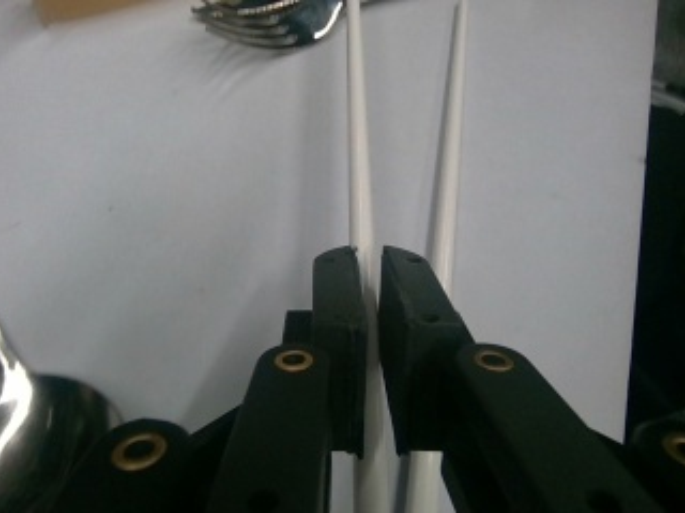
**In this picture, how far from the camera is the white chopstick seen at x=358, y=193, in centimetres? A rough figure will do. Say it as you would aloud.**
fifteen centimetres

**For the point at x=223, y=289 and the spoon seen at x=22, y=417, whose distance to the camera is larger?**
the point at x=223, y=289

**If I'm looking through this camera, how far away is the point at x=531, y=392, in centimetres? A rough figure will do. Say it as you would aloud.**
six centimetres

